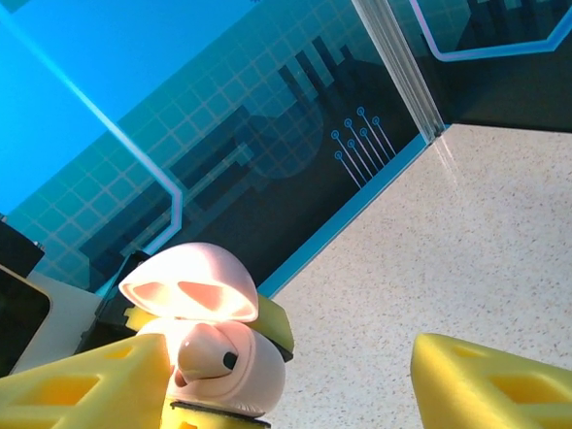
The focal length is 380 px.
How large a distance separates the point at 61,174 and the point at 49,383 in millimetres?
618

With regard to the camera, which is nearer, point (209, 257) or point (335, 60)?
point (209, 257)

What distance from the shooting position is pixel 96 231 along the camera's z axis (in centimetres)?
64.1

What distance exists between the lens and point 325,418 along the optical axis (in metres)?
0.484

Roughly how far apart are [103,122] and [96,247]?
8.29 inches

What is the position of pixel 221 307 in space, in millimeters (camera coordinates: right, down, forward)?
(-18, 25, 105)

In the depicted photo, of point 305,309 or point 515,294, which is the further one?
point 305,309

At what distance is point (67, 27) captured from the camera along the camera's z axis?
54.4 cm

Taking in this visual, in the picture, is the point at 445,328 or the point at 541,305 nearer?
the point at 541,305

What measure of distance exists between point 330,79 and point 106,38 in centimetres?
39.3

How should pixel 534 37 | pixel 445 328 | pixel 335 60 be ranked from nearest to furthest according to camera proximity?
pixel 445 328, pixel 534 37, pixel 335 60

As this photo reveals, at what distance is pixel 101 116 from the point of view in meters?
0.595

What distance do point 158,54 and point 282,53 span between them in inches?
8.43

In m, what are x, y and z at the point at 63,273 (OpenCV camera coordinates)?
(-0.377, 0.100, 0.638)

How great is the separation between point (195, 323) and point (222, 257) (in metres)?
0.022

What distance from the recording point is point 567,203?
1.648 feet

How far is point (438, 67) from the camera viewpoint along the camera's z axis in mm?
716

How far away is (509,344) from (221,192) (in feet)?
1.649

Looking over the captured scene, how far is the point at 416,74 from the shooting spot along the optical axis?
767 millimetres

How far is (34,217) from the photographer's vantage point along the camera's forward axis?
598 mm

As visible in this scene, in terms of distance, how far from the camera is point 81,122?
1.923ft

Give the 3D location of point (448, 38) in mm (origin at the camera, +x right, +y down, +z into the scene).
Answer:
(279, -303, 648)

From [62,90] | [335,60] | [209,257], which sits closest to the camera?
[209,257]
